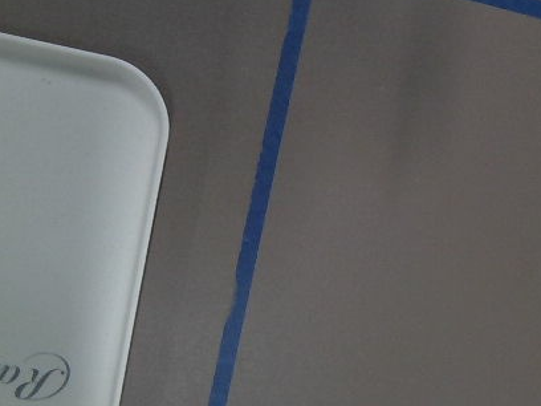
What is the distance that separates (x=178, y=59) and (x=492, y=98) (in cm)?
17.8

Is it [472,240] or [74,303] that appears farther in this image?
[472,240]

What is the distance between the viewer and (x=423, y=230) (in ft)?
1.156

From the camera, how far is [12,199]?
0.325 m

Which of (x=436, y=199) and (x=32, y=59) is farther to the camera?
(x=436, y=199)

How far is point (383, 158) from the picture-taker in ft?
1.137

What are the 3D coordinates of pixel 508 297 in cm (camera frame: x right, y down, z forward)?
(14.3, 5.7, 36.1)

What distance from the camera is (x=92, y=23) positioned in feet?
1.065

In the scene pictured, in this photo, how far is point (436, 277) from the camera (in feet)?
1.166

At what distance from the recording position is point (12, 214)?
32.6 centimetres

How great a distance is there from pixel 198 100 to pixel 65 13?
7.9cm

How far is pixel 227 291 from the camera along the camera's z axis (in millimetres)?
343

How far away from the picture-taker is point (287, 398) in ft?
1.151

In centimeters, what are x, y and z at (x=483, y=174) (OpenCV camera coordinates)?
(12.4, -1.7, 35.3)

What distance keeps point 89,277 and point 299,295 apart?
11.5cm

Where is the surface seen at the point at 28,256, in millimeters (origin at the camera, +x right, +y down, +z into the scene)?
(-128, 29, 328)

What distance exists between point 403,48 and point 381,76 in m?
0.020

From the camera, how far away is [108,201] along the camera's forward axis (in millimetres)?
330

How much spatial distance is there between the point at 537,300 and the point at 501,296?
0.077 ft

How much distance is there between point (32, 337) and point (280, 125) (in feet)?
0.579
